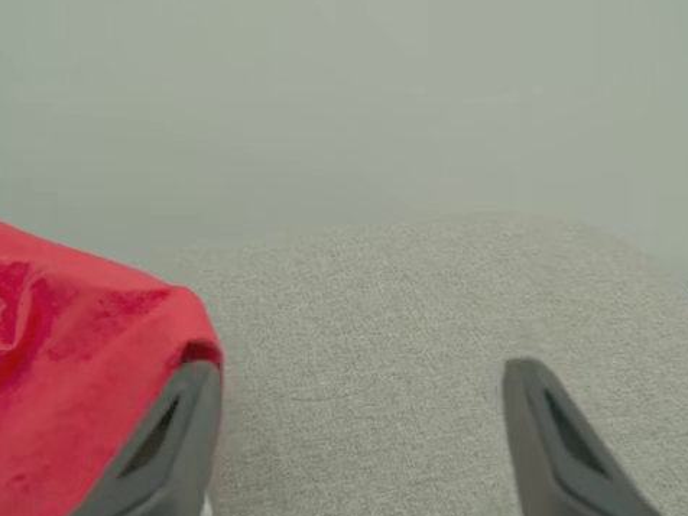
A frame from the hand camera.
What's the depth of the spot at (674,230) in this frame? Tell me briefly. The depth is 966 millimetres.
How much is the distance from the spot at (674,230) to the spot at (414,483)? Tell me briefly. About 825 millimetres apart.
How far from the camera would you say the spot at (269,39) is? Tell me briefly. 735 millimetres, roughly.
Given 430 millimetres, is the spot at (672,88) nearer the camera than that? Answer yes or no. No.
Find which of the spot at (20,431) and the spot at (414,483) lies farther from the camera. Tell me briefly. The spot at (414,483) is farther.
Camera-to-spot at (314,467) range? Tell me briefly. It's 270 millimetres away.
